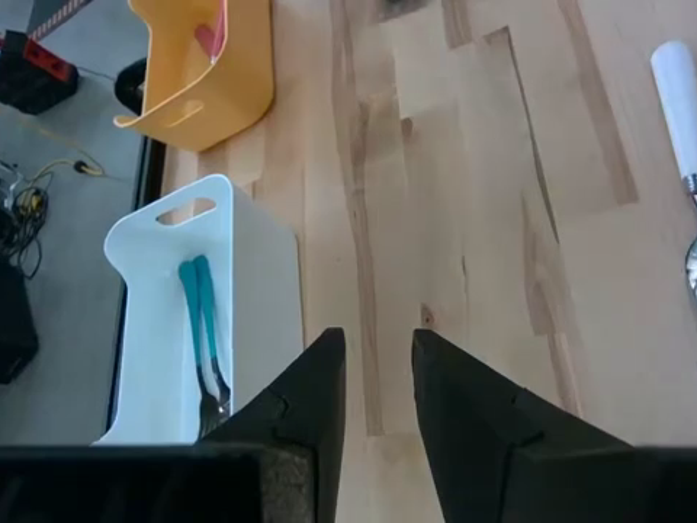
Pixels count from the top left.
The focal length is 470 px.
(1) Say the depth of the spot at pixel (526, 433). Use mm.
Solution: 61
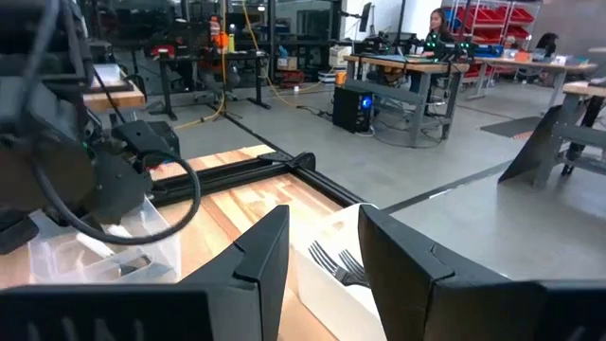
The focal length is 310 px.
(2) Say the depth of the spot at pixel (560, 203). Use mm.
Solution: 2266
